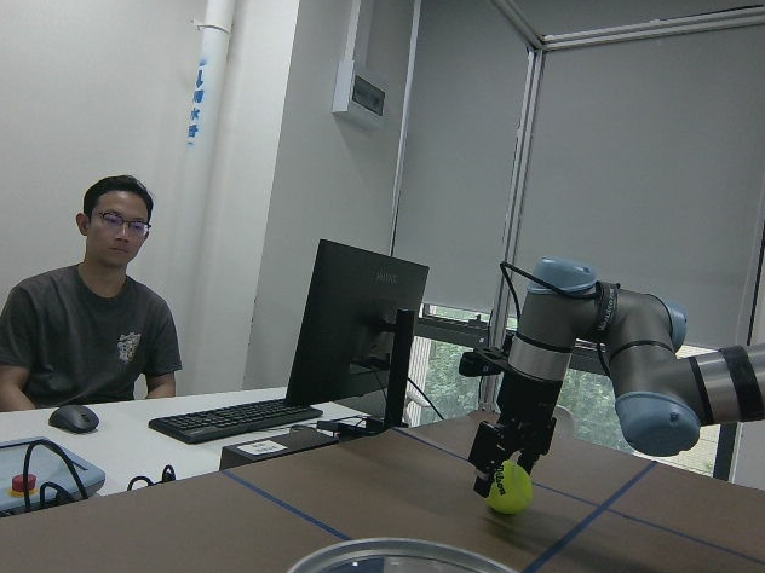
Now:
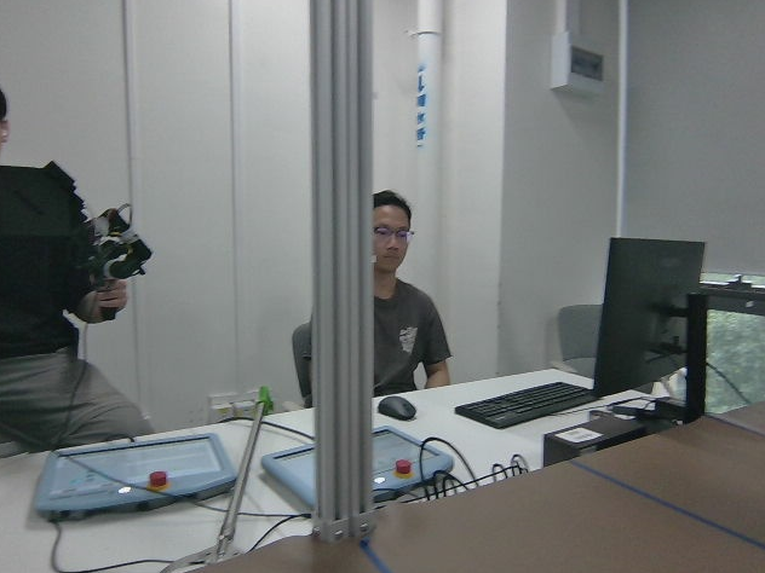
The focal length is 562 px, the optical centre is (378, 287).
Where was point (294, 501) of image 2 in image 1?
out of view
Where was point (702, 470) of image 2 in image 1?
[358, 482]
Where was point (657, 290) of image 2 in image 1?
[365, 302]
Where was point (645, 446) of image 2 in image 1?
[313, 458]
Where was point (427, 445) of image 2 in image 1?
[84, 457]
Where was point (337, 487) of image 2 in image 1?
out of view
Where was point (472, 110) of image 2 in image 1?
[251, 117]
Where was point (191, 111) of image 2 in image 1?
out of view
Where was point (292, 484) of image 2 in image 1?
out of view
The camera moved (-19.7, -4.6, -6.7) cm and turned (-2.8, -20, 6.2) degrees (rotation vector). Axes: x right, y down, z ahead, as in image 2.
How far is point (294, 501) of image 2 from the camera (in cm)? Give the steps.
In image 1: out of view, so can't triangulate
Estimated depth ~ 86.1 cm
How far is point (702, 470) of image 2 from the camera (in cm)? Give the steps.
In image 1: (358, 482)
Lens distortion: small
Without the rotation = (358, 482) rotated by (2.8, 20, -6.2) degrees = (580, 452)
Shift in x = 580 - 702 = -122 px
Pixels from centre = 580 - 378 = 202 px
Depth = (focal length * move right - pixels from centre * move ahead) / shift = (562 * (-19.7) - 202 * (-6.7)) / (-122) = (-11071.4 - (-1353.4)) / (-122) = -9718 / (-122) = 79.7 cm
